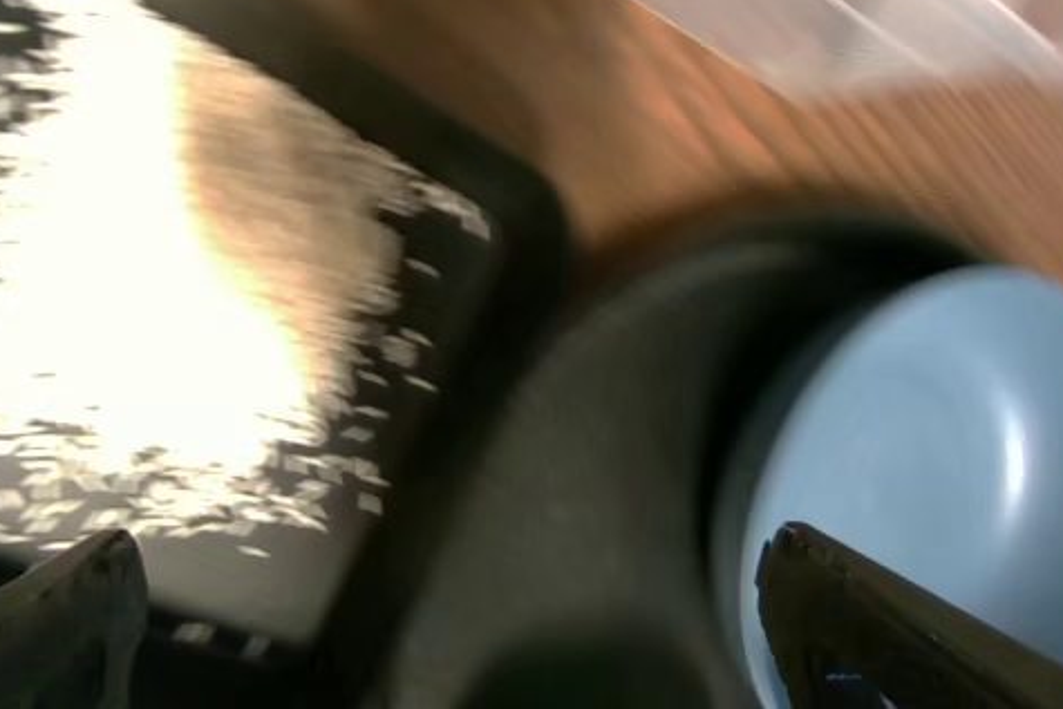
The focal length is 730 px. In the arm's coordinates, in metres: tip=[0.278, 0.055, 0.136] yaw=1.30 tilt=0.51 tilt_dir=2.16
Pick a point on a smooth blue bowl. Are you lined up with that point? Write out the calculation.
Smooth blue bowl: at (958, 452)
Spot straight below the gripper: (295, 380)
Error right in the picture ≈ 0.296 m
Error up in the picture ≈ -0.047 m
Picture right, in the arm's axes = (cos(yaw), sin(yaw)) = (cos(1.30), sin(1.30)) = (0.267, 0.964)
Picture up, in the arm's axes = (-sin(yaw), cos(yaw)) = (-0.964, 0.267)
Move = error right * picture right + error up * picture up = 0.296 * (0.267, 0.964) + (-0.047) * (-0.964, 0.267) = (0.124, 0.273) m
Goal = tip + move = (0.278, 0.055) + (0.124, 0.273) = (0.402, 0.328) m
Length of the move = sqrt(0.124^2 + 0.273^2) = 0.300 m
Lined up (within 0.02 m)? 0.300 >= 0.02, so no
